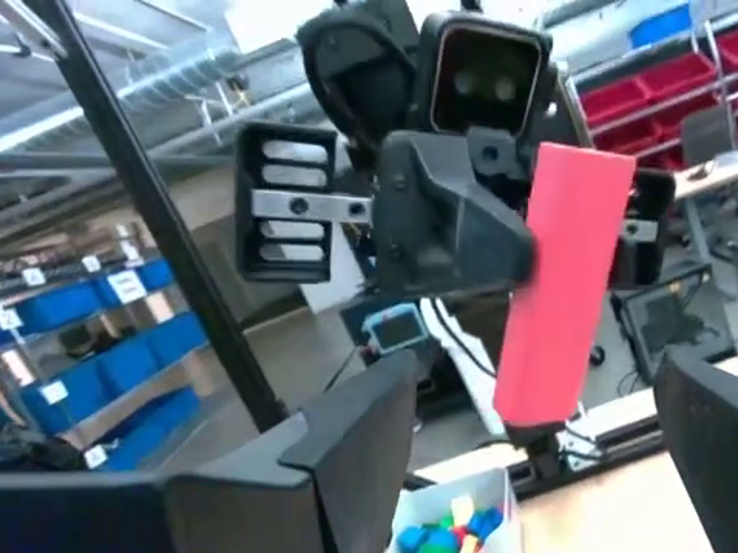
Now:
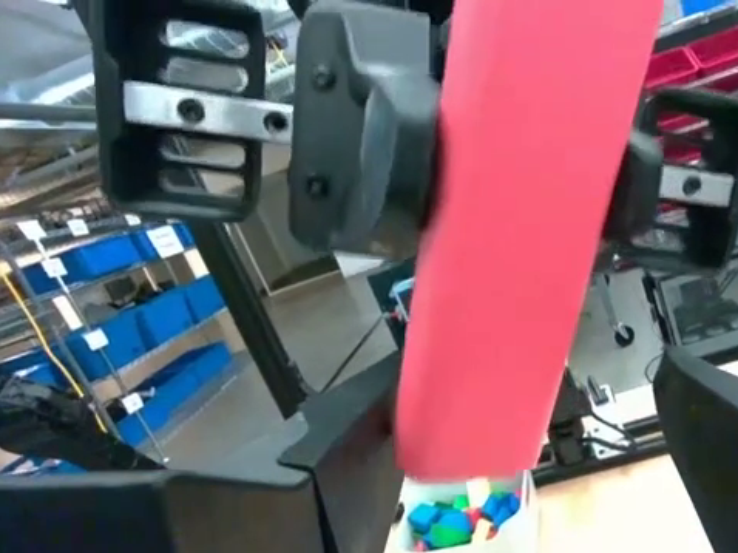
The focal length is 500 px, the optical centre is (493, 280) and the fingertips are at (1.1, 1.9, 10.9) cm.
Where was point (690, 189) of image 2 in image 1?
[631, 231]
